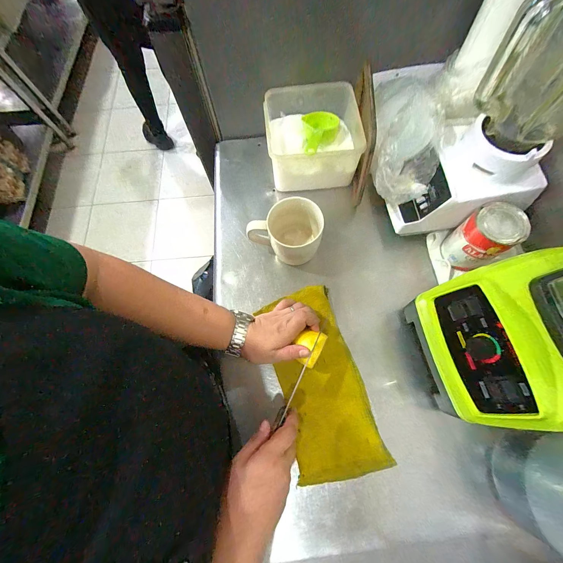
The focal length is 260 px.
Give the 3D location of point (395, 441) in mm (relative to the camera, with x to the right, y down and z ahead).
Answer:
(174, 244, 400)

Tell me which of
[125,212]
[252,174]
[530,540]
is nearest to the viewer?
[530,540]

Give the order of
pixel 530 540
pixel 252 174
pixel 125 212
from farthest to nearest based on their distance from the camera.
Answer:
1. pixel 125 212
2. pixel 252 174
3. pixel 530 540

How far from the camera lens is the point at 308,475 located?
1.242 feet

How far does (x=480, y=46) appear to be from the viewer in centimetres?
40.5

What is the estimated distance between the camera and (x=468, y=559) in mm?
350

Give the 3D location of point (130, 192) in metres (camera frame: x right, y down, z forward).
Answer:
(-1.118, -0.659, 1.938)

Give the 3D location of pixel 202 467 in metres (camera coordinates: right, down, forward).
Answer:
(-0.093, 0.220, 0.310)

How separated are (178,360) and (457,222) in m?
0.496

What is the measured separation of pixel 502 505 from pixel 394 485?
0.152m

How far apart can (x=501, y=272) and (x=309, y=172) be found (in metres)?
0.344

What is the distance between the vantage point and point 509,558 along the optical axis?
0.345 metres

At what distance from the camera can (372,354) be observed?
1.457 ft

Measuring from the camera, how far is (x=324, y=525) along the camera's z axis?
0.365 metres

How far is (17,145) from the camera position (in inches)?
69.29

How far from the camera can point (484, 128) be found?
1.250 ft

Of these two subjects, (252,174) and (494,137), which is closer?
(494,137)

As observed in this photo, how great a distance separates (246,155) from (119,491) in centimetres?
61.9

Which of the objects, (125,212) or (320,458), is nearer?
(320,458)

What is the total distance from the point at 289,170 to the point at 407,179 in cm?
21.1

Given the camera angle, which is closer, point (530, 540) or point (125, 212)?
point (530, 540)

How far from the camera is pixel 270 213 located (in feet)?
1.442

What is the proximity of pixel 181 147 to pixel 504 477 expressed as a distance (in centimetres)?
254.7
